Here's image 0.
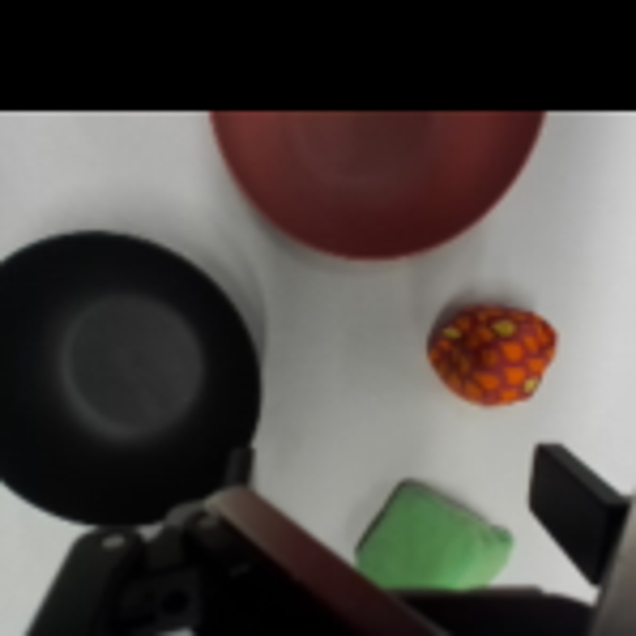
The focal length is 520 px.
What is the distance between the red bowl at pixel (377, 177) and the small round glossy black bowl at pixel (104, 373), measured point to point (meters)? 0.22
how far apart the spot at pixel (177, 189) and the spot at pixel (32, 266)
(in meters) 0.10
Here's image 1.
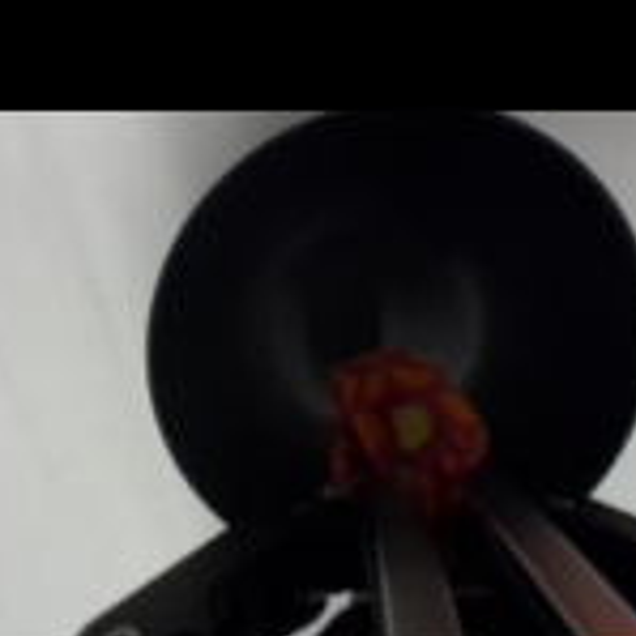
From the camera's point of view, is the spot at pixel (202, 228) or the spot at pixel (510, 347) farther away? spot at pixel (510, 347)
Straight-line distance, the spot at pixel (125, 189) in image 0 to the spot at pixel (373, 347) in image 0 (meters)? 0.19
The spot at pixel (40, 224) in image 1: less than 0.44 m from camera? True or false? true
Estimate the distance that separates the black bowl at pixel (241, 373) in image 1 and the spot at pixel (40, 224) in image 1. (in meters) 0.11
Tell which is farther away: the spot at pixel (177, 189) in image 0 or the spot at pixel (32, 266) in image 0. spot at pixel (177, 189) in image 0
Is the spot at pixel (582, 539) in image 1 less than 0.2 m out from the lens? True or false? true
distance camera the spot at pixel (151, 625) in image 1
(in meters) 0.07
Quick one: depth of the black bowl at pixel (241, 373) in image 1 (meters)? 0.23
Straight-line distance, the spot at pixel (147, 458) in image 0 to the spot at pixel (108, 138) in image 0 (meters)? 0.21
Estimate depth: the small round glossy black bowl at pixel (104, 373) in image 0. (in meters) 0.34
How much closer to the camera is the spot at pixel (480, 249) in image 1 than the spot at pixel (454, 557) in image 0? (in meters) 0.11
